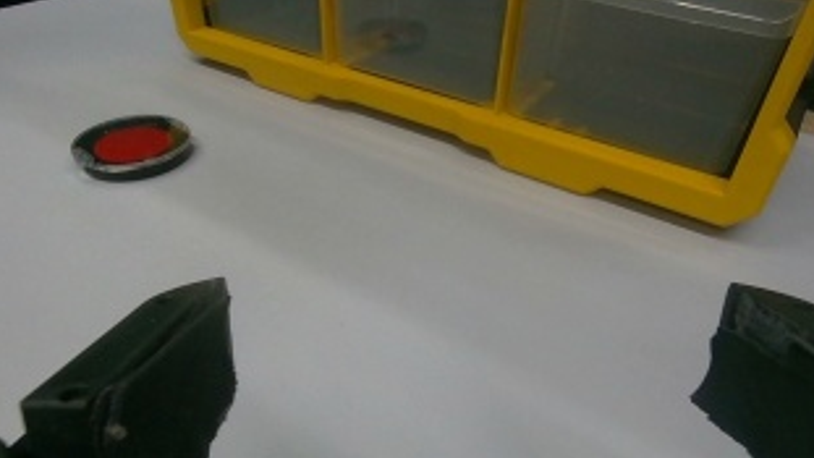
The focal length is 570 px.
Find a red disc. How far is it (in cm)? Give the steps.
Location: (129, 145)
Edges: (95, 145), (171, 145)
Size in pixels = 171 − 95 = 76 px
Physical size ≈ 4.2 cm
Depth = focal length × physical size ÷ size in pixels = 570 × 4.2 ÷ 76 = 31.5 cm
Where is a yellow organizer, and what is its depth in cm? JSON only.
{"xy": [616, 74], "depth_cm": 26.6}
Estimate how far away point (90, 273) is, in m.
0.24
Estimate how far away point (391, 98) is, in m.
0.34
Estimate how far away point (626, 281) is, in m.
0.24
